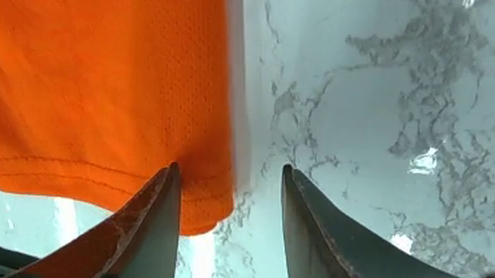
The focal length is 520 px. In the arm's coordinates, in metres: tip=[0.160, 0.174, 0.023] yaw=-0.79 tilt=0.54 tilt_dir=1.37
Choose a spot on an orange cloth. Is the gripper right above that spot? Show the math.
Orange cloth: at (20, 7)
Spot straight below the gripper: (246, 152)
Gap right in the picture ≈ -0.071 m
Gap up in the picture ≈ 0.042 m
Picture right, in the arm's axes = (cos(yaw), sin(yaw)) = (cos(-0.79), sin(-0.79)) = (0.704, -0.710)
Picture up, in the arm's axes = (-sin(yaw), cos(yaw)) = (0.710, 0.704)
Move = gap right · picture right + gap up · picture up = -0.071 · (0.704, -0.710) + 0.042 · (0.710, 0.704) = (-0.020, 0.080) m
New position = tip + move = (0.160, 0.174) + (-0.020, 0.080) = (0.140, 0.254) m
Length of the move = √((-0.020)² + 0.080²) = 0.082 m
Lined up (within 0.02 m)? 0.082 ≥ 0.02, so no
